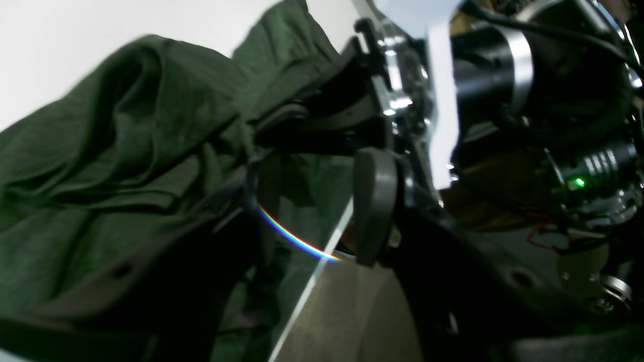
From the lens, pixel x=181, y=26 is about twenty-five centimetres away.
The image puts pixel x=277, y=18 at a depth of twenty-nine centimetres.
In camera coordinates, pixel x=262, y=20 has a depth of twenty-nine centimetres.
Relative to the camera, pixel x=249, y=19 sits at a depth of twenty-nine centimetres.
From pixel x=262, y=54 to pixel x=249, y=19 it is five centimetres.
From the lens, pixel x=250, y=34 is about twenty-eight centimetres away.
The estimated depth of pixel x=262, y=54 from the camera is twenty-eight centimetres.
